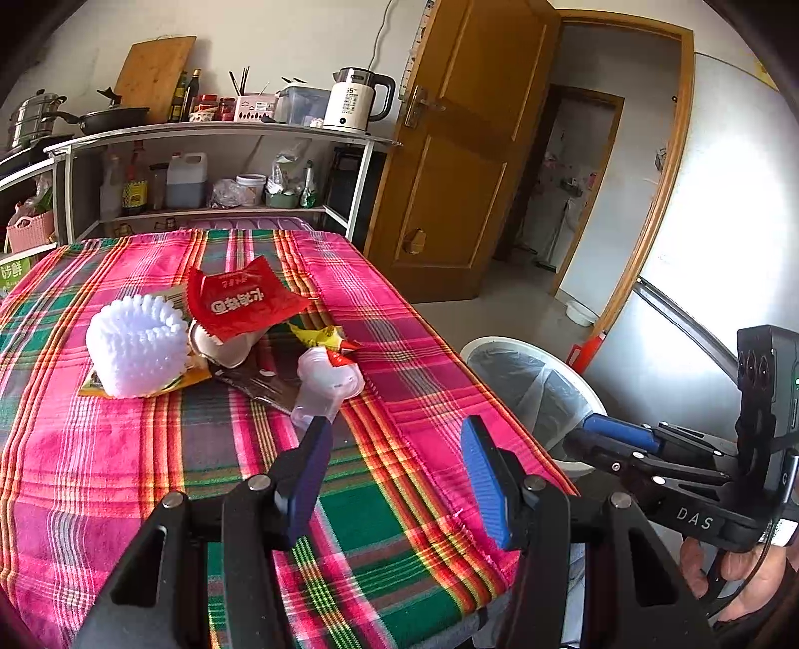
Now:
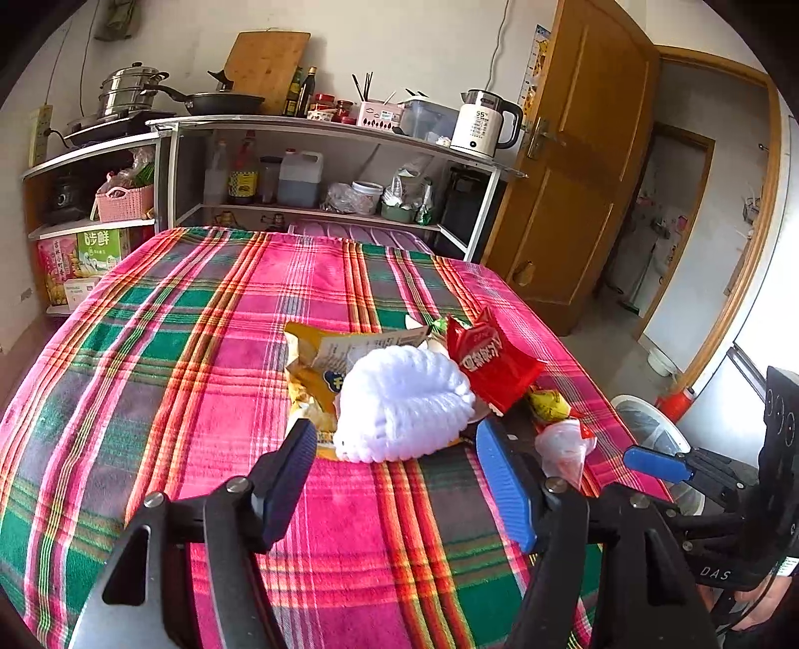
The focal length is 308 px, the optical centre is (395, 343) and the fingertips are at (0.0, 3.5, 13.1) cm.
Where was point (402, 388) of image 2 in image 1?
[130, 328]
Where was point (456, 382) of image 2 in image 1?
[164, 316]
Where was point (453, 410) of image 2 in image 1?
[156, 339]
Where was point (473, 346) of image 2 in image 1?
[223, 291]
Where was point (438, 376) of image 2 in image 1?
[151, 313]
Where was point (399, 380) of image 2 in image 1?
[127, 322]
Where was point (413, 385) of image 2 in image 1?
[138, 324]
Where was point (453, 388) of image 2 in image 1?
[164, 321]
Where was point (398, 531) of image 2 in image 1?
[151, 458]
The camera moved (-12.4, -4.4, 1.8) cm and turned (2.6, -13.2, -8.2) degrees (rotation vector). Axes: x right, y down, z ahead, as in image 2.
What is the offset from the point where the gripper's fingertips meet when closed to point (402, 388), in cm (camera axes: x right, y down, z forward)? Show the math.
In image 1: (130, 328)
Lens distortion: too large to triangulate
Estimated depth: about 14.0 cm
Right of the camera = (x - centre x) * depth / focal length = (402 - 395) * 14.0 / 308 = 0.3 cm
Down from the camera = (y - centre y) * depth / focal length = (388 - 343) * 14.0 / 308 = 2.0 cm
Offset = (right, down, depth) - fingertips = (0.3, 2.0, 14.0) - (0.0, 3.5, 13.1) = (0.3, -1.5, 0.9) cm
Is that point where the fingertips would close? maybe
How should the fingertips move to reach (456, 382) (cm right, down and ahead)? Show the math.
In image 1: (164, 316)
Lens distortion: too large to triangulate
Estimated depth: about 15.0 cm
Right of the camera = (x - centre x) * depth / focal length = (456 - 395) * 15.0 / 308 = 3.0 cm
Down from the camera = (y - centre y) * depth / focal length = (382 - 343) * 15.0 / 308 = 1.9 cm
Offset = (right, down, depth) - fingertips = (3.0, 1.9, 15.0) - (0.0, 3.5, 13.1) = (3.0, -1.6, 1.9) cm
Is that point where the fingertips would close? no
